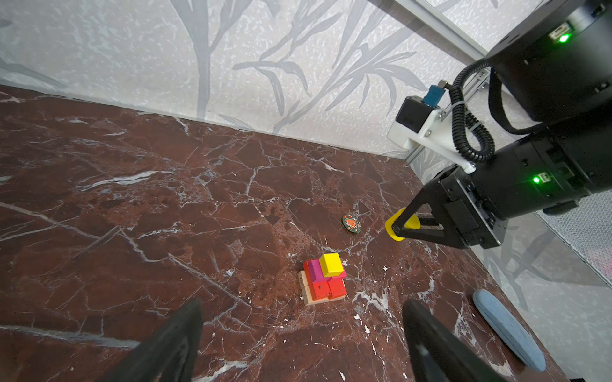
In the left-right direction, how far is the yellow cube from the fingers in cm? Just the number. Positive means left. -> -4.5
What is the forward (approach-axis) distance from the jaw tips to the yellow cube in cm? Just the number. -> 20.0
